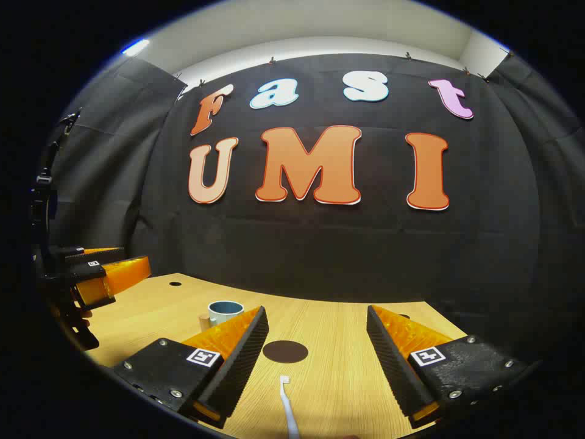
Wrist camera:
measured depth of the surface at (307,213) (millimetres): 635
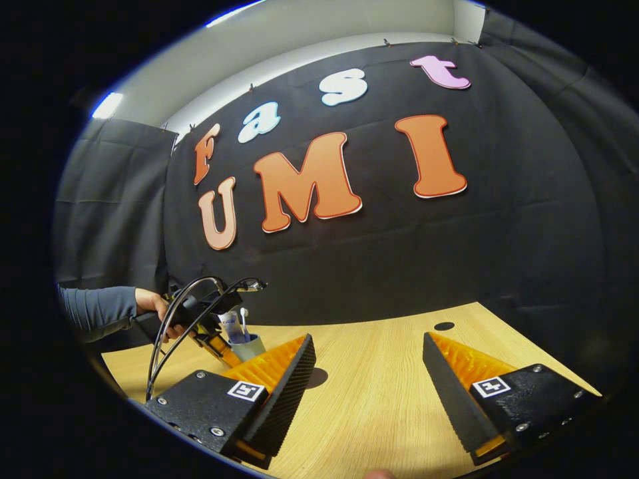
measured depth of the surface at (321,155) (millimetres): 633
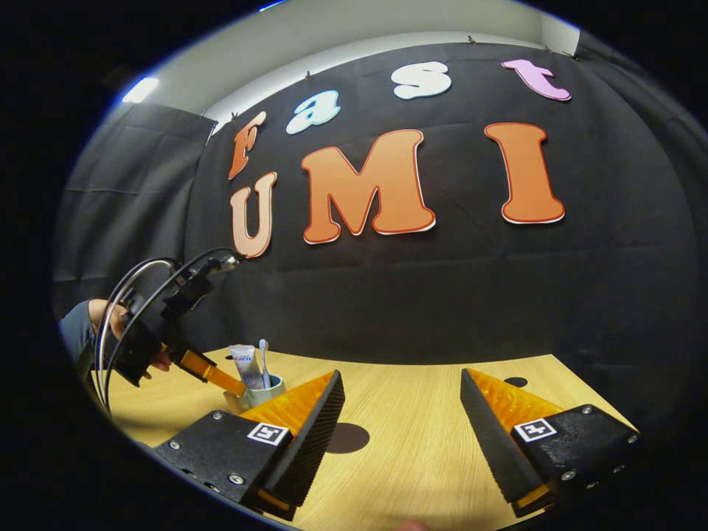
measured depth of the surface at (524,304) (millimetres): 410
